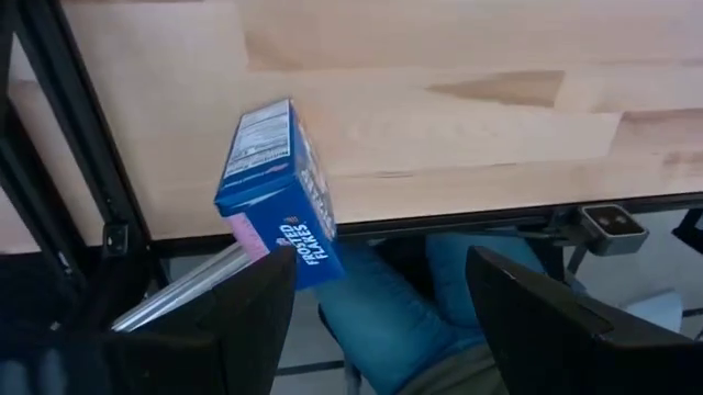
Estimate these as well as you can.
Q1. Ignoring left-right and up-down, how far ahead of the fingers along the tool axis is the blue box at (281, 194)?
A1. 65 millimetres

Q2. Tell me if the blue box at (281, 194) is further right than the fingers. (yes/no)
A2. no

